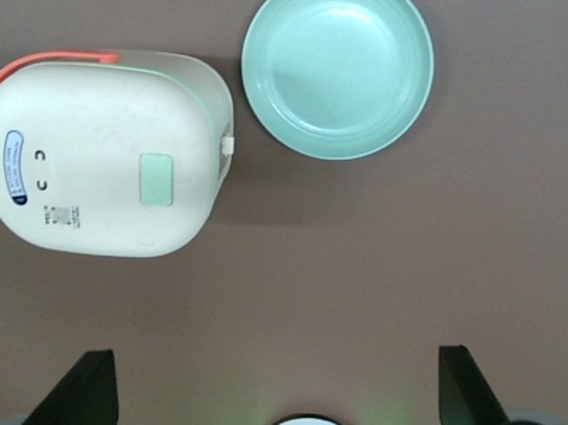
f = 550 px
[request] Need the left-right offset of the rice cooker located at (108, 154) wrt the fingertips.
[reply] Looks like 6.2 inches to the left.
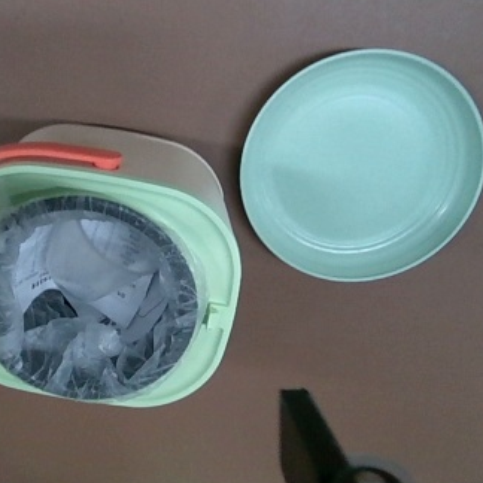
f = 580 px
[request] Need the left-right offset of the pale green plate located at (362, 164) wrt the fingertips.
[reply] Looks like 7.1 inches to the right.
